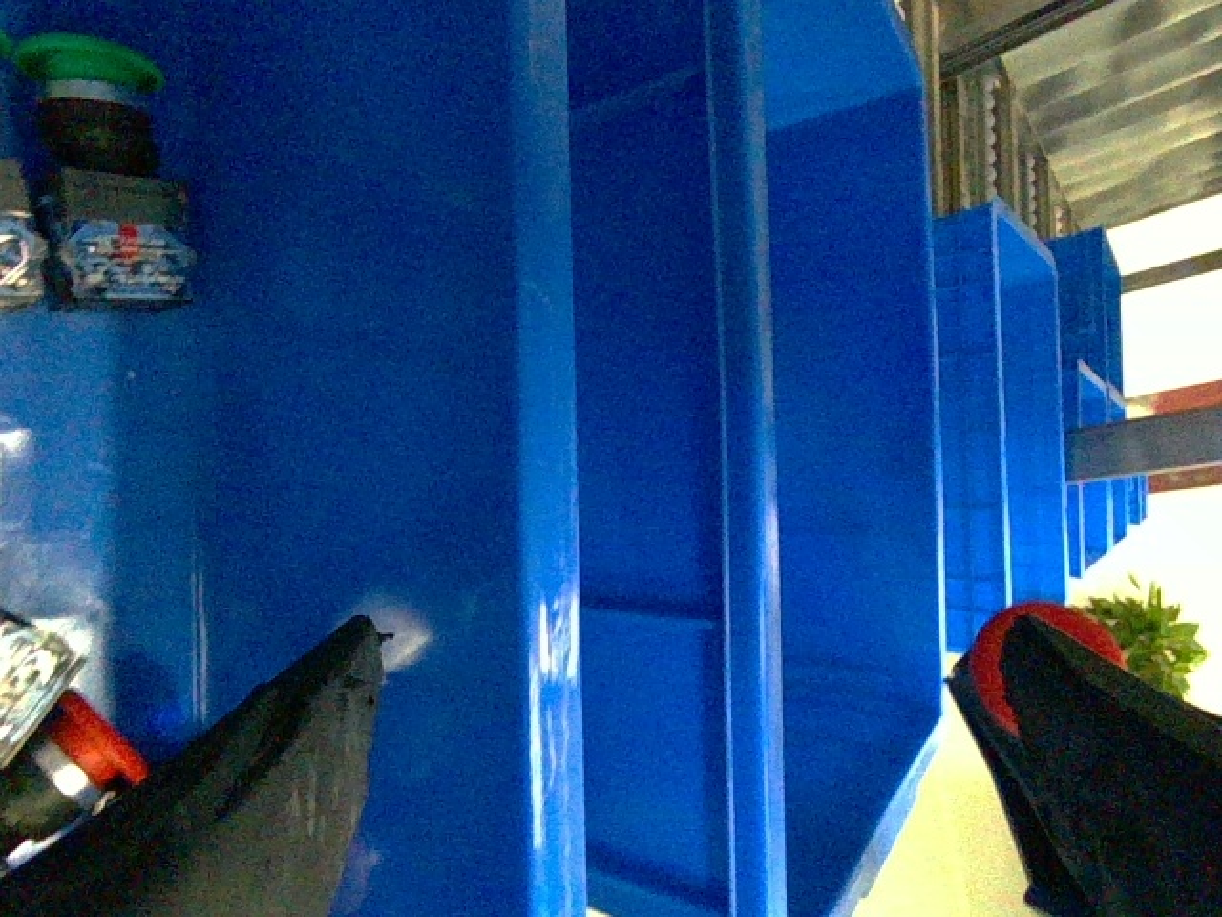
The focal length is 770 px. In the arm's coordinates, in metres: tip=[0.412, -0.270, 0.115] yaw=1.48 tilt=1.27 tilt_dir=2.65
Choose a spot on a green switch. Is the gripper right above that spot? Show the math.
Green switch: at (86, 65)
Going straight down, the gripper lands at: (44, 777)
Offset right in the picture ≈ -0.077 m, after correcting for the viewing angle (in raw pixels, the point is right of the landing spot)
Offset up in the picture ≈ 0.173 m
Picture right, in the arm's axes = (cos(yaw), sin(yaw)) = (cos(1.48), sin(1.48)) = (0.091, 0.996)
Picture up, in the arm's axes = (-sin(yaw), cos(yaw)) = (-0.996, 0.091)
Move = offset right * picture right + offset up * picture up = -0.077 * (0.091, 0.996) + 0.173 * (-0.996, 0.091) = (-0.179, -0.061) m
Goal = tip + move = (0.412, -0.270) + (-0.179, -0.061) = (0.233, -0.331) m
Distance to move = sqrt((-0.179)^2 + (-0.061)^2) = 0.189 m
Lined up (within 0.02 m)? 0.189 >= 0.02, so no
